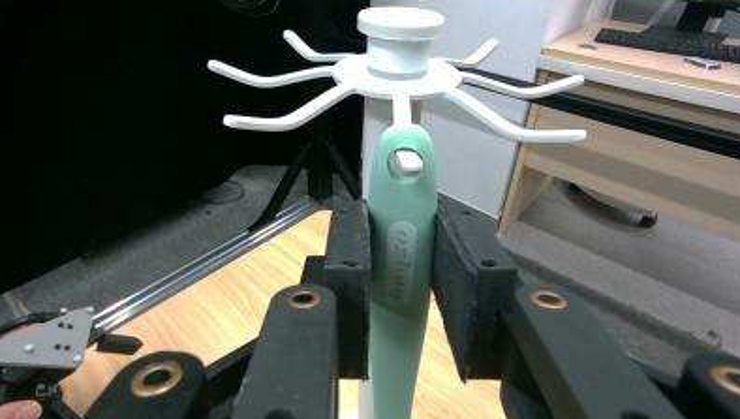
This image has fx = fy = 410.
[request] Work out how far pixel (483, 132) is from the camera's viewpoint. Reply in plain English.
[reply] 150.8cm, roughly.
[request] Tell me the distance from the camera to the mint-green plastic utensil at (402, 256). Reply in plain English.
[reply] Roughly 10.5cm.
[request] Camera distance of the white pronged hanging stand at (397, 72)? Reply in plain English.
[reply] Close to 12.5cm.
